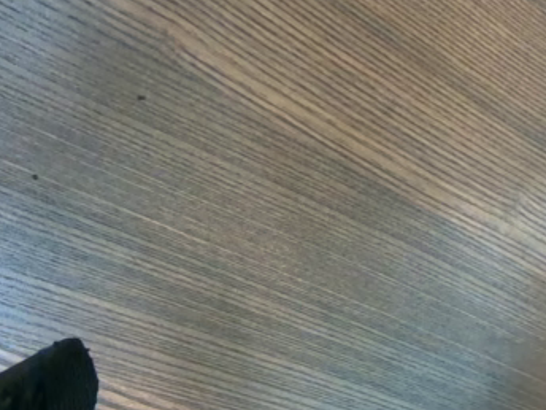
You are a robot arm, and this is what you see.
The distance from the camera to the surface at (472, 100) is 21 cm.
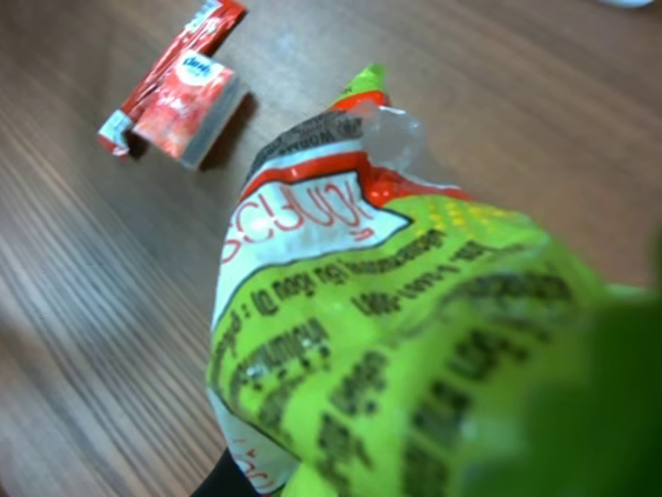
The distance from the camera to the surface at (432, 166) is 29 cm.
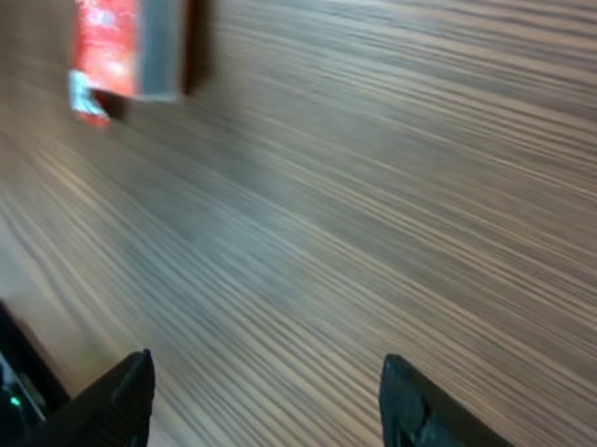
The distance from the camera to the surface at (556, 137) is 12 cm.
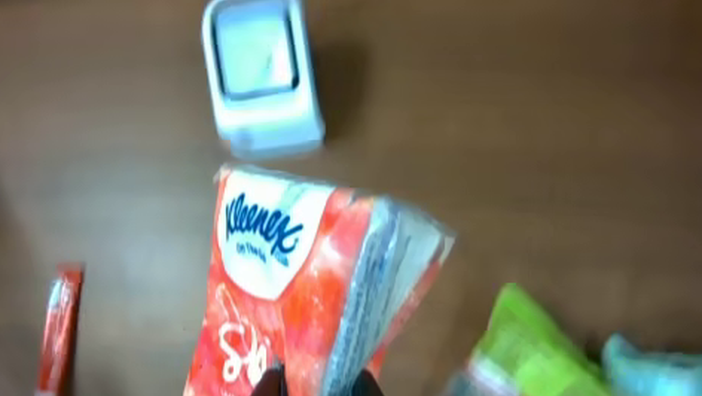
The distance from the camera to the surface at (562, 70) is 45 cm.
